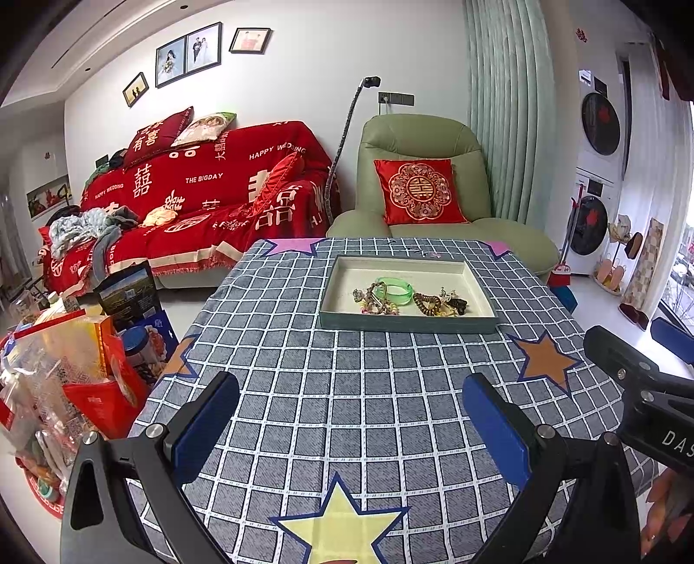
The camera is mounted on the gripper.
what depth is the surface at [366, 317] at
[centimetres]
40 cm
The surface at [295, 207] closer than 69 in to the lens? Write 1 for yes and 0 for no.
1
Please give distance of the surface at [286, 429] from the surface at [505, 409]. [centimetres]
26 cm
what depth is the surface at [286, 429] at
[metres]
0.28 m
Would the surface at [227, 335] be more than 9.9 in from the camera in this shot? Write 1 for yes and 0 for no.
1
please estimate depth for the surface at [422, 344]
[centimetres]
39 cm
